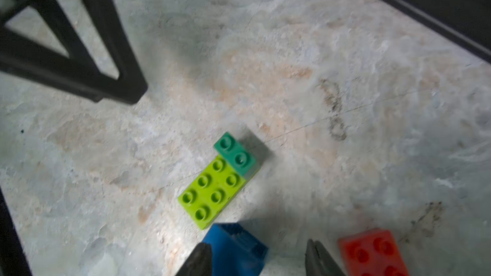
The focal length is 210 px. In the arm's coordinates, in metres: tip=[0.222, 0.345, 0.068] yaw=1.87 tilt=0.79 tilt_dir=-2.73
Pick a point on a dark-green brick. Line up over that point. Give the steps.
Dark-green brick: at (236, 151)
Going straight down, the gripper lands at: (264, 236)
Offset right in the picture ≈ -0.018 m
Offset up in the picture ≈ 0.054 m
Picture right, in the arm's axes = (cos(yaw), sin(yaw)) = (cos(1.87), sin(1.87)) = (-0.295, 0.956)
Picture up, in the arm's axes = (-sin(yaw), cos(yaw)) = (-0.956, -0.295)
Move = offset right * picture right + offset up * picture up = -0.018 * (-0.295, 0.956) + 0.054 * (-0.956, -0.295) = (-0.046, -0.033) m
New position = tip + move = (0.222, 0.345) + (-0.046, -0.033) = (0.176, 0.312) m
Length of the move = sqrt((-0.046)^2 + (-0.033)^2) = 0.057 m
Lined up before moving (within 0.02 m)? 0.057 >= 0.02, so no
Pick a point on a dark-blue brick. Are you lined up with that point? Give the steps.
Dark-blue brick: at (236, 260)
Going straight down, the gripper lands at: (264, 236)
Offset right in the picture ≈ -0.013 m
Offset up in the picture ≈ -0.007 m
Picture right, in the arm's axes = (cos(yaw), sin(yaw)) = (cos(1.87), sin(1.87)) = (-0.295, 0.956)
Picture up, in the arm's axes = (-sin(yaw), cos(yaw)) = (-0.956, -0.295)
Move = offset right * picture right + offset up * picture up = -0.013 * (-0.295, 0.956) + (-0.007) * (-0.956, -0.295) = (0.011, -0.010) m
New position = tip + move = (0.222, 0.345) + (0.011, -0.010) = (0.233, 0.335) m
Length of the move = sqrt(0.011^2 + (-0.010)^2) = 0.015 m
Lined up (within 0.02 m)? 0.015 < 0.02, so yes
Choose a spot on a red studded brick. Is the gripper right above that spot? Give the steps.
Red studded brick: at (378, 268)
Going straight down, the gripper lands at: (264, 236)
Offset right in the picture ≈ 0.070 m
Offset up in the picture ≈ -0.013 m
Picture right, in the arm's axes = (cos(yaw), sin(yaw)) = (cos(1.87), sin(1.87)) = (-0.295, 0.956)
Picture up, in the arm's axes = (-sin(yaw), cos(yaw)) = (-0.956, -0.295)
Move = offset right * picture right + offset up * picture up = 0.070 * (-0.295, 0.956) + (-0.013) * (-0.956, -0.295) = (-0.008, 0.071) m
New position = tip + move = (0.222, 0.345) + (-0.008, 0.071) = (0.214, 0.416) m
Length of the move = sqrt((-0.008)^2 + 0.071^2) = 0.071 m
Lined up (within 0.02 m)? 0.071 >= 0.02, so no
